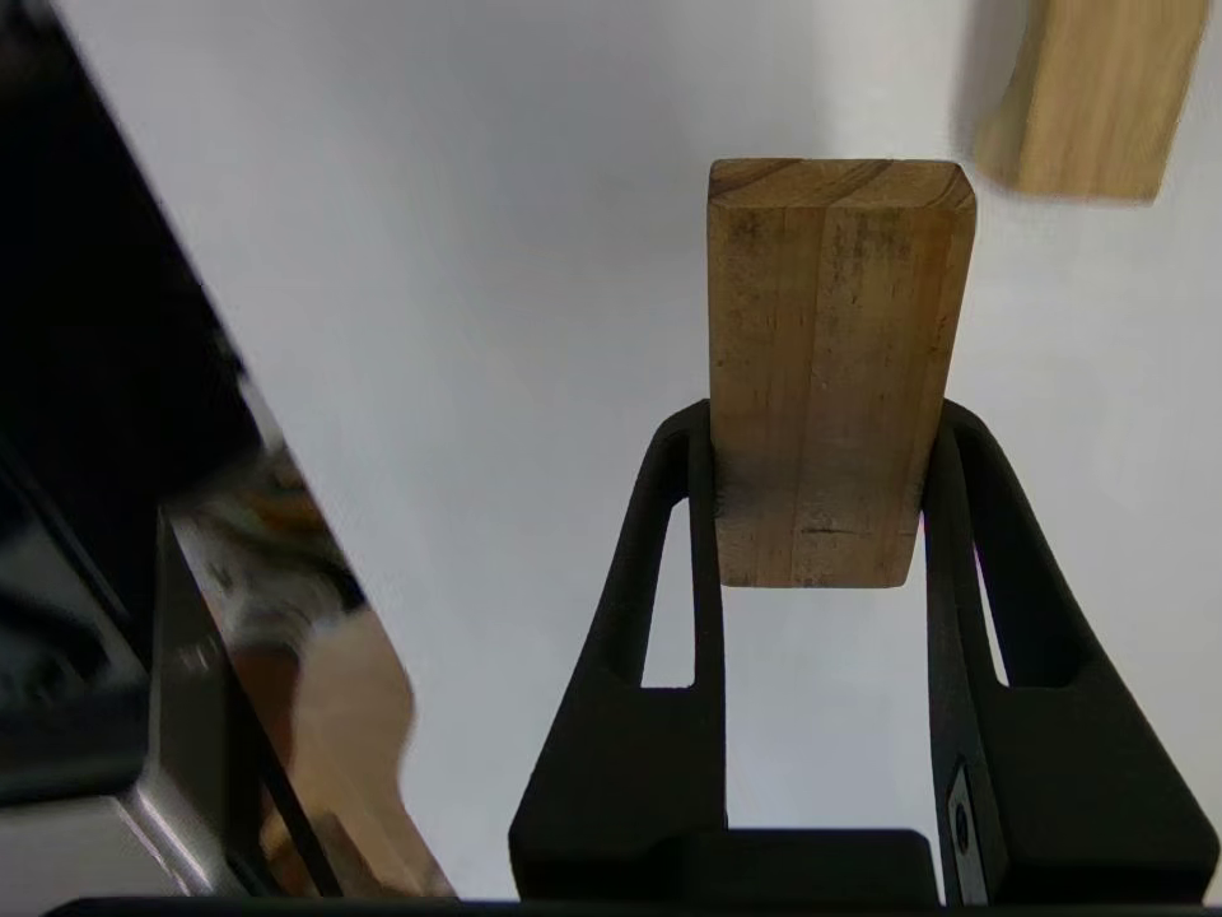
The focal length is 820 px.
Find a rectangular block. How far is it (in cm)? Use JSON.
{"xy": [840, 233], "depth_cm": 9.9}
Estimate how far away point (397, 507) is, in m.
0.23
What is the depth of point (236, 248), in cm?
19.5
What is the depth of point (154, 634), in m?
0.28
